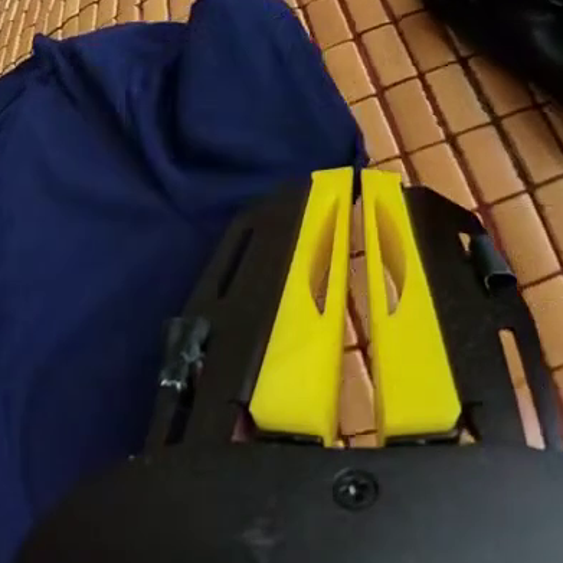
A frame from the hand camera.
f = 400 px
1. Find the depth of the point at (523, 137).
[A] 22.9 cm
[B] 34.1 cm
[C] 15.4 cm
C
2. Find the depth of the point at (179, 12).
[A] 38.3 cm
[B] 24.0 cm
[C] 61.2 cm
[D] 15.1 cm
B
3. Find the depth of the point at (399, 390).
[A] 3.4 cm
[B] 6.6 cm
[C] 1.8 cm
B
4. Find the depth of the point at (428, 131).
[A] 6.2 cm
[B] 17.3 cm
[C] 8.7 cm
[D] 12.3 cm
B
5. Find the depth of the point at (501, 395).
[A] 6.1 cm
[B] 3.0 cm
A
6. Find the depth of the point at (164, 510).
[A] 5.3 cm
[B] 18.7 cm
[C] 10.0 cm
[D] 2.8 cm
A
